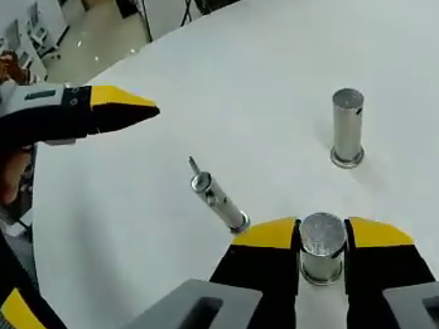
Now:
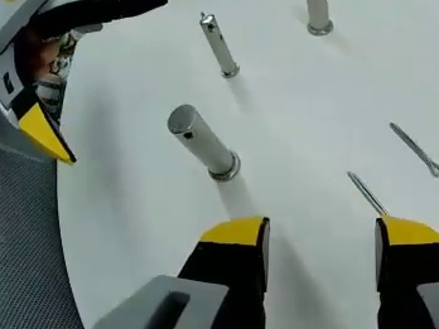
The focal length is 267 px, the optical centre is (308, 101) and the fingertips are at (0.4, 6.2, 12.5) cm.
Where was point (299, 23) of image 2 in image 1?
[321, 146]
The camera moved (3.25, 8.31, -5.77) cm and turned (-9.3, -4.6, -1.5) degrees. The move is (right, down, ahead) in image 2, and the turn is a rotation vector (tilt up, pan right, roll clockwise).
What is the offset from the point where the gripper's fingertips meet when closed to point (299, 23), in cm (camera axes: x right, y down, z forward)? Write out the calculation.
Same point in image 1: (321, 146)
Lens distortion: small
With the camera's turn undone = (321, 146) rotated by (9.3, 4.6, 1.5) degrees = (342, 103)
Shift in y = 103 - 23 = 80 px
Pixels from centre = 103 - 101 = 2 px
Depth = (focal length · move down - pixels from centre · move ahead) / shift = (267 · 8.31 - 2 · (-5.77)) / 80 = (2218.77 - (-11.54)) / 80 = 2230.31 / 80 = 27.9 cm
Right of the camera ≈ -1.0 cm
Down from the camera ≈ -8.4 cm
From the fingertips = (right, down, depth) - fingertips = (-1.0, -8.4, 27.9) - (0.4, 6.2, 12.5) = (-1.4, -14.6, 15.4) cm
Between the fingers? no
